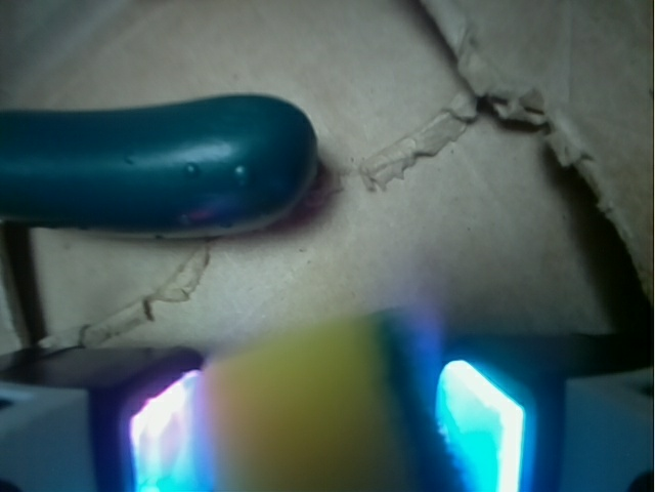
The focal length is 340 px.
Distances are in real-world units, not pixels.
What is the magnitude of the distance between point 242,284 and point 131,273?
0.02m

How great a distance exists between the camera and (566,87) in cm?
6.1

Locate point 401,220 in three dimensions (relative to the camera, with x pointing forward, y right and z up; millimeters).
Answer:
(63, 17, 6)

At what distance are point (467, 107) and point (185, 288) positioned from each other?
6.5 centimetres

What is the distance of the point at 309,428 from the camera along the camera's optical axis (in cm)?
6.2

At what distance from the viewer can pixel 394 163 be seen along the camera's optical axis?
0.07 meters

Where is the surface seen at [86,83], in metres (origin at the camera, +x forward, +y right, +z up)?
(0.078, -0.055, 0.041)

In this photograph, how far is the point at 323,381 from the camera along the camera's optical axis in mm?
62

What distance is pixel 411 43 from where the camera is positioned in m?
0.07

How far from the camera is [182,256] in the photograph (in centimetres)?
6.8

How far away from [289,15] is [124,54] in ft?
0.13

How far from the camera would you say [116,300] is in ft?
0.23

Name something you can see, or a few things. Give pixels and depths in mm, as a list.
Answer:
- sponge [307,410]: 62 mm
- glossy dark green cucumber-shaped toy [155,158]: 47 mm

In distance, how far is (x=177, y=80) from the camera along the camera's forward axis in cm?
7.4
